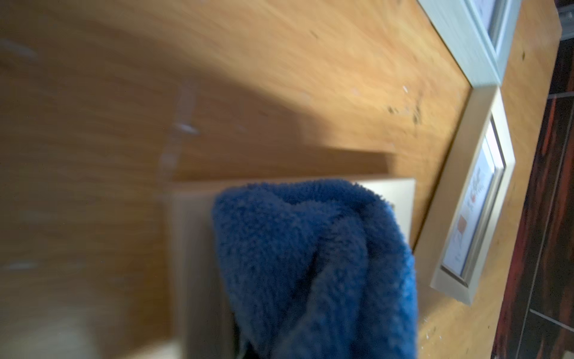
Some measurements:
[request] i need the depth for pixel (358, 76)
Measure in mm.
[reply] 124
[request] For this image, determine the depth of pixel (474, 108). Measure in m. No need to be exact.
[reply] 0.21
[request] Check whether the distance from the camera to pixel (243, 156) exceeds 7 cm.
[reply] yes
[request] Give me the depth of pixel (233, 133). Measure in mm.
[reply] 89
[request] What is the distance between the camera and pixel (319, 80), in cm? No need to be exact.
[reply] 11
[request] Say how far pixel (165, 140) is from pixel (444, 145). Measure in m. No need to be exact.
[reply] 0.24
